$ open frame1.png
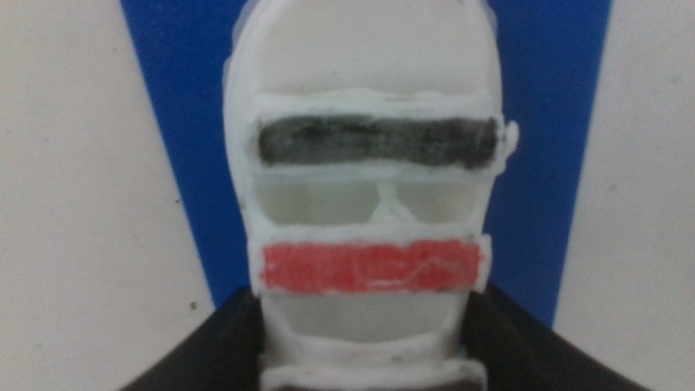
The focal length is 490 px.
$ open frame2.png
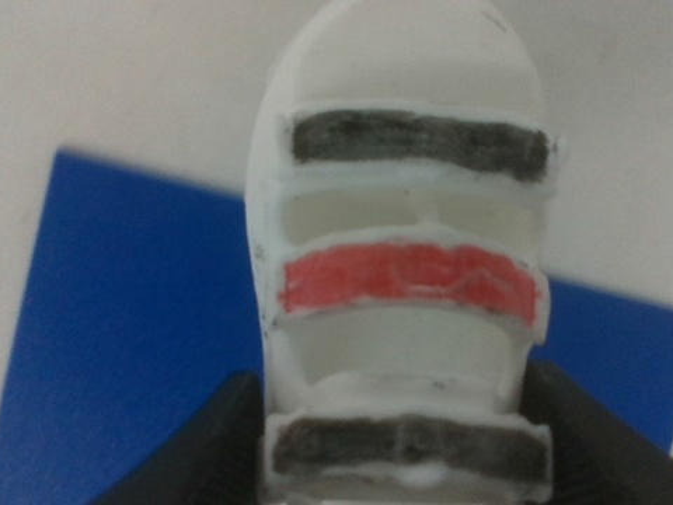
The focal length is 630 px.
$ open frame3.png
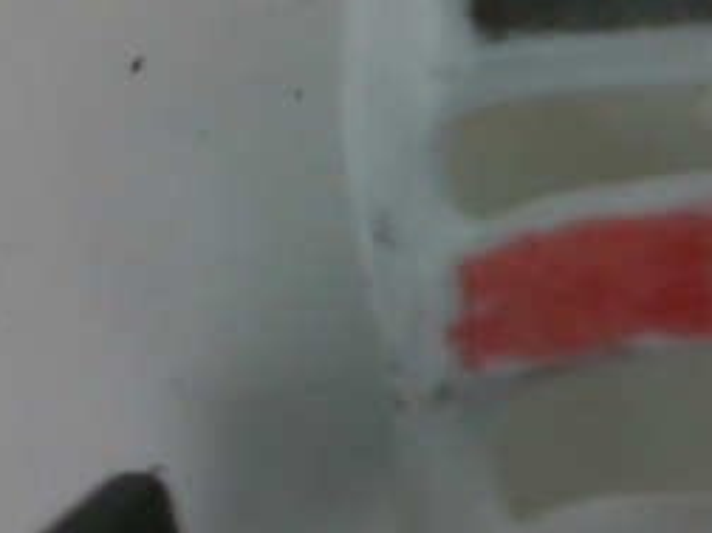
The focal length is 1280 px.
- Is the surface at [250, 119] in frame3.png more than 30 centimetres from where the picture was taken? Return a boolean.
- False
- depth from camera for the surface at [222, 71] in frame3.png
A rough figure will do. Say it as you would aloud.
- Twelve centimetres
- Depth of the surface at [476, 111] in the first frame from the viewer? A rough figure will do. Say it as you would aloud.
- Nine centimetres
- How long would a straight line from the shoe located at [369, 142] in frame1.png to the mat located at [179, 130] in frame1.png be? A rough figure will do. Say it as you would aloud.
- Six centimetres
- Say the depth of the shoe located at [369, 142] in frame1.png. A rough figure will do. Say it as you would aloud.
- Nine centimetres
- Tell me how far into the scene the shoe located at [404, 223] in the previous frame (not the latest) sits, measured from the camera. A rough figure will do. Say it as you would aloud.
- Nine centimetres
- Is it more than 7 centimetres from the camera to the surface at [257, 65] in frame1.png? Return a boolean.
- True
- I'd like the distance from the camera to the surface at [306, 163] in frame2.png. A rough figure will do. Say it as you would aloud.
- Nine centimetres
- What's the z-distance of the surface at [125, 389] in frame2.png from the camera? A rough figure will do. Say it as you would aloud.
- Eighteen centimetres
